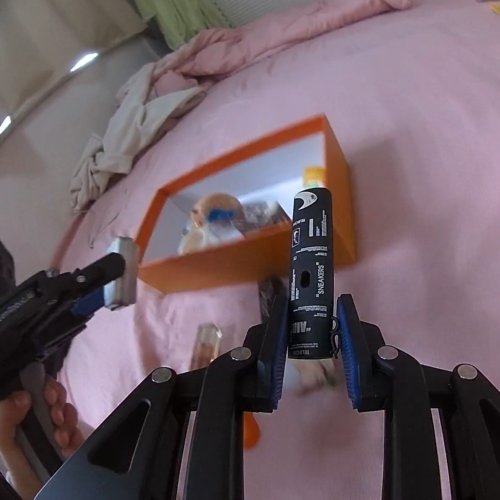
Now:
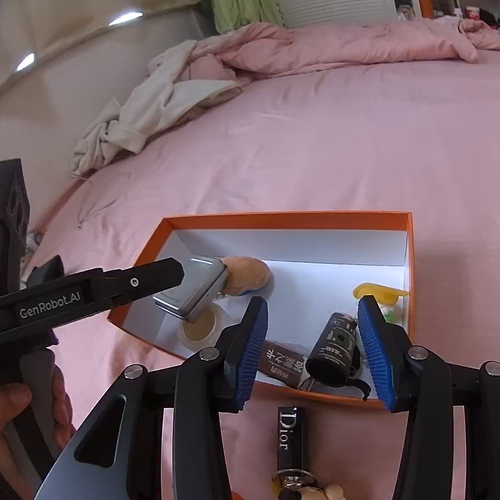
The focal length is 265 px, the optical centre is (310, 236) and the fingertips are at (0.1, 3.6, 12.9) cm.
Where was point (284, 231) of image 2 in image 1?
[242, 163]
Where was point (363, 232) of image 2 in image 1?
[293, 144]
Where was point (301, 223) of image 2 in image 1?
[252, 151]
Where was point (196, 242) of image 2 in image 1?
[185, 201]
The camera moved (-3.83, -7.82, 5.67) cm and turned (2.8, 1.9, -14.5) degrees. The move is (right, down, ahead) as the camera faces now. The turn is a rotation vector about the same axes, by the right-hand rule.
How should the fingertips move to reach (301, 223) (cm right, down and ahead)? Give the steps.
Match in image 1: (252, 151)
Lens distortion: too large to triangulate
Depth by eye ≈ 20.6 cm
Right of the camera = (x − centre x) × depth / focal length = (301 − 310) × 20.6 / 265 = -0.7 cm
Down from the camera = (y − centre y) × depth / focal length = (223 − 236) × 20.6 / 265 = -1.0 cm
From the fingertips = (right, down, depth) − fingertips = (-0.7, -1.0, 20.6) − (0.1, 3.6, 12.9) = (-0.8, -4.6, 7.7) cm
Between the fingers? no
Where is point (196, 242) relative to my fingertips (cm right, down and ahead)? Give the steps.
Match in image 1: (185, 201)
Lens distortion: too large to triangulate
Depth by eye ≈ 26.7 cm
Right of the camera ≈ -12.3 cm
Down from the camera ≈ 0.6 cm
From the fingertips = (right, down, depth) − fingertips = (-12.3, 0.6, 26.7) − (0.1, 3.6, 12.9) = (-12.4, -3.0, 13.8) cm
Between the fingers? no
